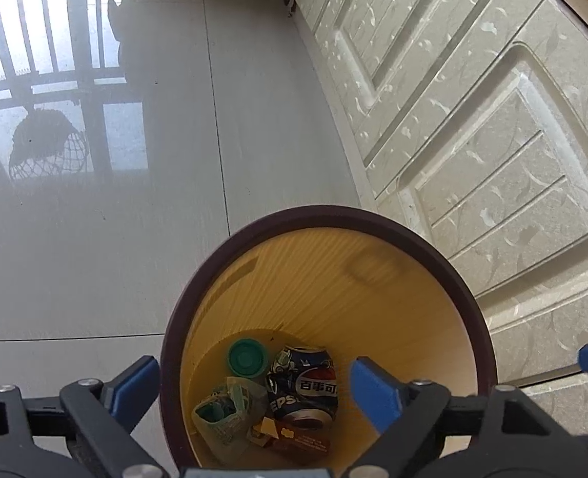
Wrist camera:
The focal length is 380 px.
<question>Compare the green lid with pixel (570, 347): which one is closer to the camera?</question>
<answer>pixel (570, 347)</answer>
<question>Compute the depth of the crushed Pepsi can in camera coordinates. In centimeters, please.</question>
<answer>44.0 cm</answer>
